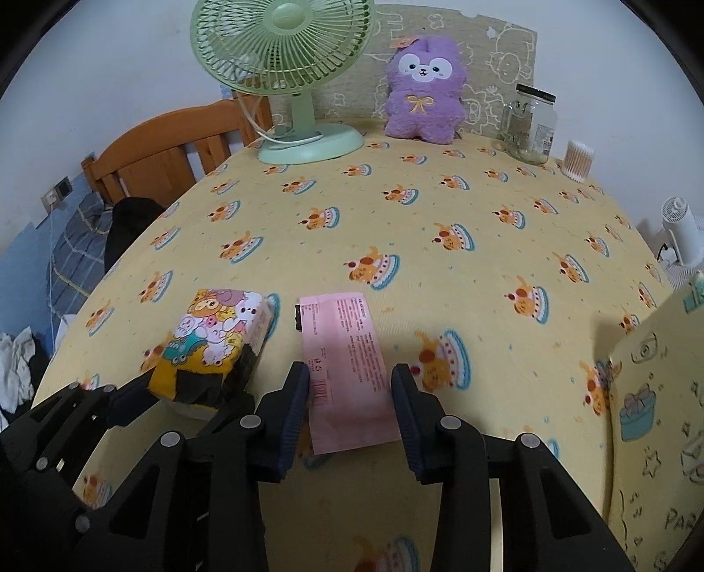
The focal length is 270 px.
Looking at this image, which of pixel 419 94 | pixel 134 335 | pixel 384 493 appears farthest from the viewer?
pixel 419 94

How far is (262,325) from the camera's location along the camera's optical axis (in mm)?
152

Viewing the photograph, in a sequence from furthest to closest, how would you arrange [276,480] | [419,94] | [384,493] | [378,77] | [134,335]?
[378,77]
[419,94]
[134,335]
[384,493]
[276,480]

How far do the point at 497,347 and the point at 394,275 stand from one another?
0.279 feet

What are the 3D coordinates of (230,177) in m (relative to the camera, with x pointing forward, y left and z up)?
(0.338, 0.175, 0.184)

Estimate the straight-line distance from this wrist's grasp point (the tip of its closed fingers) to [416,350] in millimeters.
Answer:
42

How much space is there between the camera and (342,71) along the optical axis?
0.252 meters

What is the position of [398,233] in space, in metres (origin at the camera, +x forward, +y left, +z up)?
(0.218, -0.041, 0.058)

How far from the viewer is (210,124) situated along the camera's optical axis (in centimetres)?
49.8

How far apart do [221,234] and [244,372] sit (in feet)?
0.534

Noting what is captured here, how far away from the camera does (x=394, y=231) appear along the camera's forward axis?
220 millimetres

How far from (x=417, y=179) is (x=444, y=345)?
21.8 centimetres

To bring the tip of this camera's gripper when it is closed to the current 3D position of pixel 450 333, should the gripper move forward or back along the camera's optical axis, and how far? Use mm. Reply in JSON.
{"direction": "forward", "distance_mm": 25}

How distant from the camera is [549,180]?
1.013ft

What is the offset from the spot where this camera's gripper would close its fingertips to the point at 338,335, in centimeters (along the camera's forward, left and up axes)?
(1.3, 0.7, 2.0)

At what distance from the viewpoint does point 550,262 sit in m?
0.189

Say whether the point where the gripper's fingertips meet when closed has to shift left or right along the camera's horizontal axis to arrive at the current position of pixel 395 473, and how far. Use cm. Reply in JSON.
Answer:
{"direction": "right", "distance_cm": 2.0}

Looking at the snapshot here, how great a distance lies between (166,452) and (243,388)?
0.078 meters

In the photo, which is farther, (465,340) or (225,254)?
(225,254)

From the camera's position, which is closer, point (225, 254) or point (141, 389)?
point (141, 389)

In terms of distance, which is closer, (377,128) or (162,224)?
(162,224)

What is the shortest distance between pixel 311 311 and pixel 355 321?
27 millimetres

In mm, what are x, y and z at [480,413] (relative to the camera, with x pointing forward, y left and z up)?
(121, -67, -57)

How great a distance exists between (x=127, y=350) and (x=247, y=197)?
0.698ft

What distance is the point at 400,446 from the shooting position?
4.53 inches

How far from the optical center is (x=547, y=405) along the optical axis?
116 millimetres

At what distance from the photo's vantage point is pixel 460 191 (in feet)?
0.870
